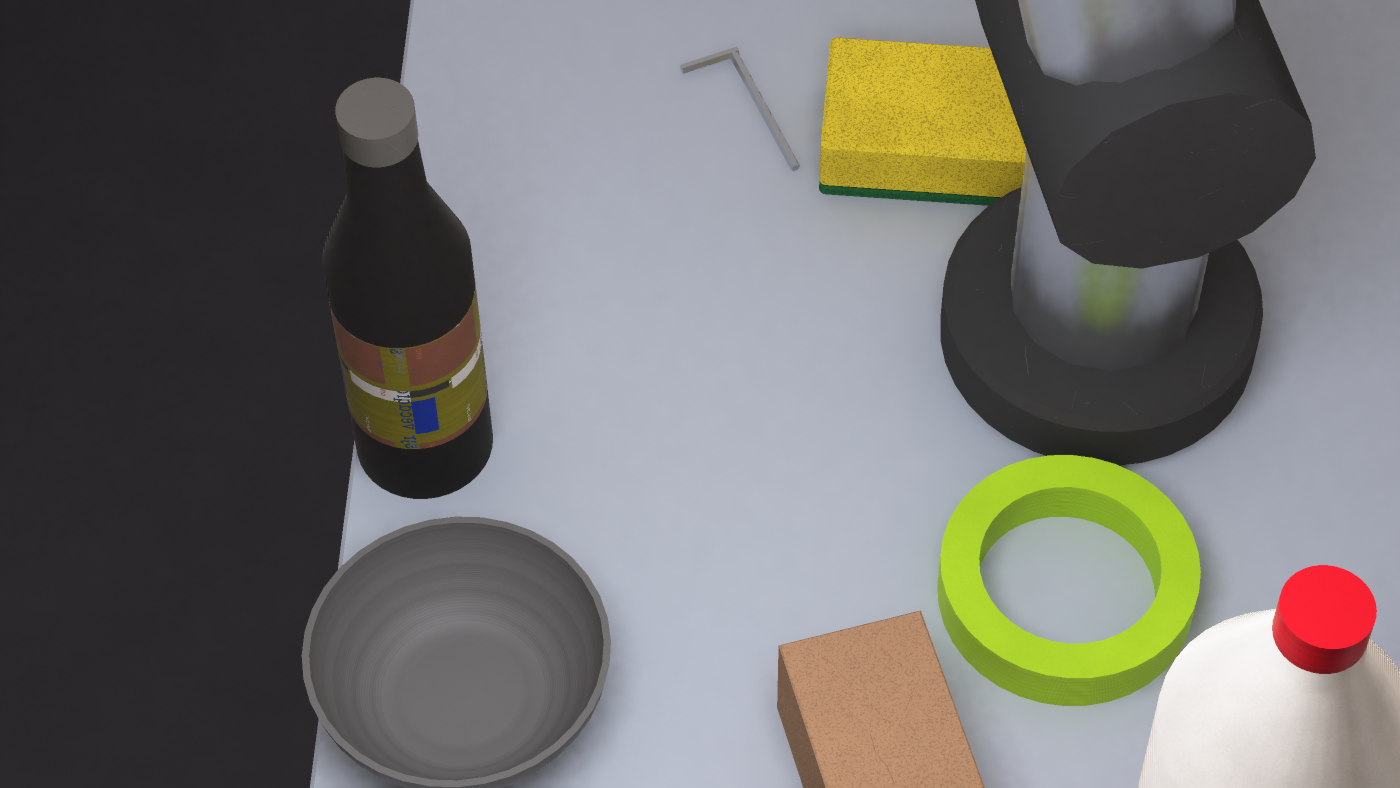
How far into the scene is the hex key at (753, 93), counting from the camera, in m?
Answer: about 1.49 meters
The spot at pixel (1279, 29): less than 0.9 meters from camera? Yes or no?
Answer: no
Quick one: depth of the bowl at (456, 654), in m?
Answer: about 1.32 meters
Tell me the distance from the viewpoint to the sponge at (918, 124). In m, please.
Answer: about 1.44 meters
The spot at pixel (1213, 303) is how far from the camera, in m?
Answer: about 1.38 meters
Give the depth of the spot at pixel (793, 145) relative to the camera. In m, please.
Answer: about 1.48 meters
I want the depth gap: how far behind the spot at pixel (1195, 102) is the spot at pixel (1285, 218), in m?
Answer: about 0.26 meters
